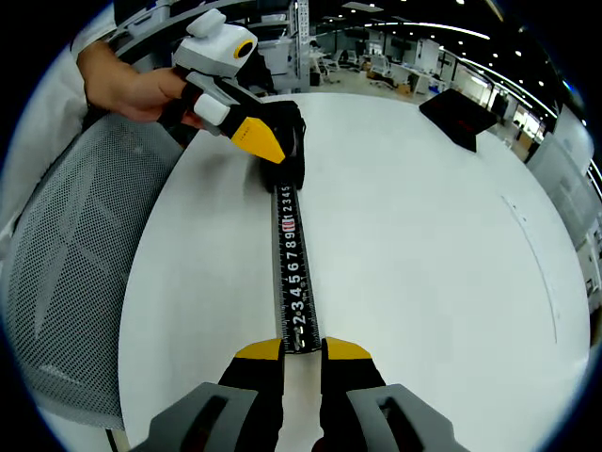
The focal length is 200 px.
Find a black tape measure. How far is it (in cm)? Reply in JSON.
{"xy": [293, 282], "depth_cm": 13.9}
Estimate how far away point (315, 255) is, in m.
0.17
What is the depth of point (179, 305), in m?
0.14
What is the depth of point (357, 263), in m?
0.16
